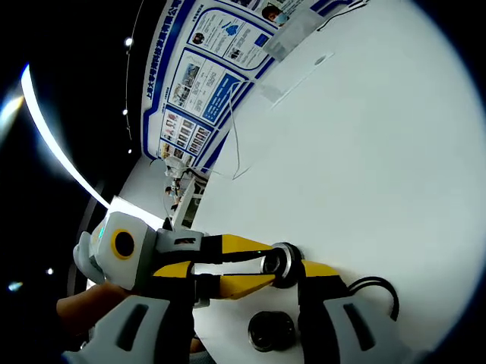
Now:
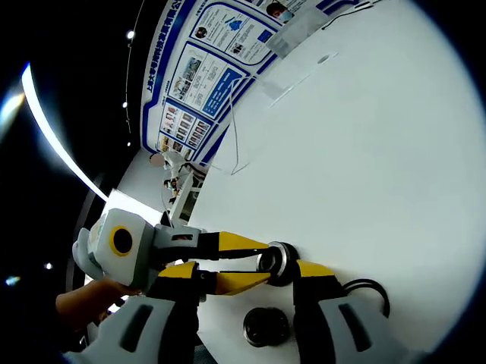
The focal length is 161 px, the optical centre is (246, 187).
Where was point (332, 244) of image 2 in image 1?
[337, 243]
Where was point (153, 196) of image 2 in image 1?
[154, 203]
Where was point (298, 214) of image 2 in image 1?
[301, 215]
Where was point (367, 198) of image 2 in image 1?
[371, 195]
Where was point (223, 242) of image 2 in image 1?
[226, 244]
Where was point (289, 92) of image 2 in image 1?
[288, 95]
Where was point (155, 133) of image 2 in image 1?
[155, 140]
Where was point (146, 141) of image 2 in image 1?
[147, 148]
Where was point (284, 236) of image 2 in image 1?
[287, 238]
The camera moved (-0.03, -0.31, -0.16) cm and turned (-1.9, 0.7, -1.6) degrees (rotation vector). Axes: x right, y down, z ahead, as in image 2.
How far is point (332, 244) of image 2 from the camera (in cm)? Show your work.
In image 1: (337, 243)
Lens distortion: too large to triangulate
Depth by eye: about 11.0 cm
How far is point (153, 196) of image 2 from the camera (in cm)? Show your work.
In image 1: (154, 203)
Lens distortion: too large to triangulate
Depth by eye: about 365.4 cm
